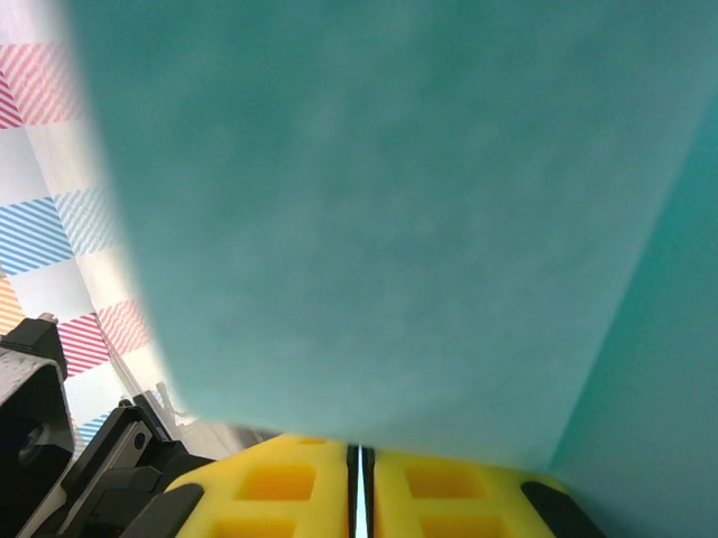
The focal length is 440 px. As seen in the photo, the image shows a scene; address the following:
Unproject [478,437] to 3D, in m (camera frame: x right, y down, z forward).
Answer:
(0.018, 0.025, 0.065)

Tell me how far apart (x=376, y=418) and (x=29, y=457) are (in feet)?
0.338

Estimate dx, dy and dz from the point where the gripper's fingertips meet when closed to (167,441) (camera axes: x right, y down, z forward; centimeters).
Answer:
(-8.0, 3.7, 9.2)

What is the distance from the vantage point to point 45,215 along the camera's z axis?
56.3 cm

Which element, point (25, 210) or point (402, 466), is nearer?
point (402, 466)

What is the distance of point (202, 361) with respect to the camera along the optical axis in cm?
6.0

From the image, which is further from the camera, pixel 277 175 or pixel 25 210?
pixel 25 210

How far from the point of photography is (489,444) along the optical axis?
6.5 cm

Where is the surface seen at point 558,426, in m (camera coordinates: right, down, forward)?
(0.028, 0.021, 0.060)

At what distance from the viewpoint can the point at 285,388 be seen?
0.201 feet

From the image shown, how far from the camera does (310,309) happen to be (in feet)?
0.178

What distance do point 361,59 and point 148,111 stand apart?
22 mm

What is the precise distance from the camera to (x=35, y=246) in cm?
56.5

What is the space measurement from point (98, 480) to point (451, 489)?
0.128 m

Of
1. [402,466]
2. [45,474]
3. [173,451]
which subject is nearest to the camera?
[402,466]

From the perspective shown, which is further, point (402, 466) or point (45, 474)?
point (45, 474)

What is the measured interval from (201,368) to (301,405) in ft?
0.049

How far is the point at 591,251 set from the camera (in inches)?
1.85

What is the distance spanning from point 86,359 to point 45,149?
0.354 metres

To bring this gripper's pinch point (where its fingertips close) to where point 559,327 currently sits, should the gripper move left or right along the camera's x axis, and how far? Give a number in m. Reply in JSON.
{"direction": "right", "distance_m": 0.023}

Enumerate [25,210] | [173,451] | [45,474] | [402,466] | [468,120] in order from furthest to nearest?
[25,210]
[173,451]
[45,474]
[402,466]
[468,120]

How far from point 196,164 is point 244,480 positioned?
47 mm

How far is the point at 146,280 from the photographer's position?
0.053 metres

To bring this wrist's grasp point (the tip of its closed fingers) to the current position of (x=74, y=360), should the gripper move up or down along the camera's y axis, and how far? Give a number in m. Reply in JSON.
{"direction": "down", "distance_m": 0.096}

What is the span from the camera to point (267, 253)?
51 mm

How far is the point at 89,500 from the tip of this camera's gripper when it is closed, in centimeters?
10.1

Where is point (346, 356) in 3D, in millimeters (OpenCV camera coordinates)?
(-1, 11, 57)
